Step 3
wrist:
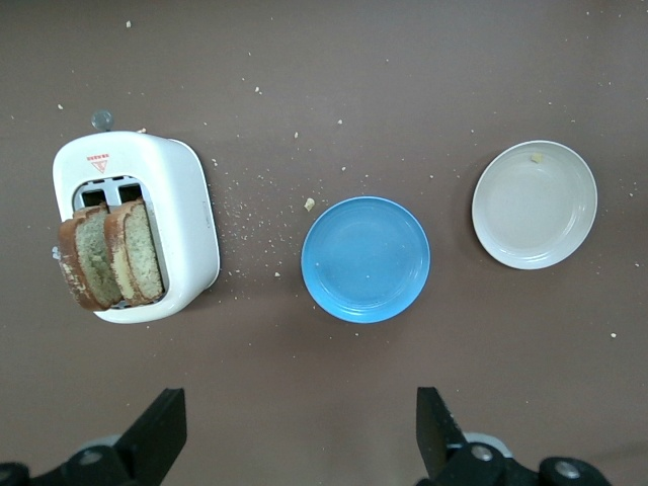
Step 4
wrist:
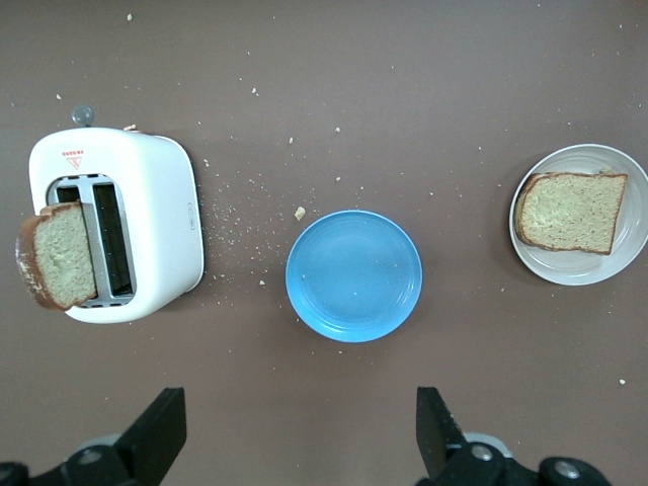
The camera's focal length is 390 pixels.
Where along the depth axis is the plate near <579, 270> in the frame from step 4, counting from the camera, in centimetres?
roughly 56.8 centimetres
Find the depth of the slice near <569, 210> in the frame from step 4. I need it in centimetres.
roughly 54.3 centimetres
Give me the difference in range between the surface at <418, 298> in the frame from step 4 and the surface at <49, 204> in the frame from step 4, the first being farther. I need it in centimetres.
roughly 16.4 centimetres
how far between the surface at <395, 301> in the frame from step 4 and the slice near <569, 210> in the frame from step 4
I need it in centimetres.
roughly 27.4 centimetres
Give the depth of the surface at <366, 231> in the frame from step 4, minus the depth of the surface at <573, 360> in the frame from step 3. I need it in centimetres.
-9.5 centimetres
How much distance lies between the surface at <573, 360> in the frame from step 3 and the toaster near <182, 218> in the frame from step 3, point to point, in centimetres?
roughly 67.0 centimetres
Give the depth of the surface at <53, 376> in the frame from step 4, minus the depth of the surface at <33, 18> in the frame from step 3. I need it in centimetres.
9.7 centimetres
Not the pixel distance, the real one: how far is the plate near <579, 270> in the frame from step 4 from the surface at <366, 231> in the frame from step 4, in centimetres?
roughly 31.5 centimetres
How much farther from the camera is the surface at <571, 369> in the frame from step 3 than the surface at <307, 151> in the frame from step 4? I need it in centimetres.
10.4 centimetres
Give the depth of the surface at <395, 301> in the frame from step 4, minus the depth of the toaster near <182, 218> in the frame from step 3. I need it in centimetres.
12.3 centimetres
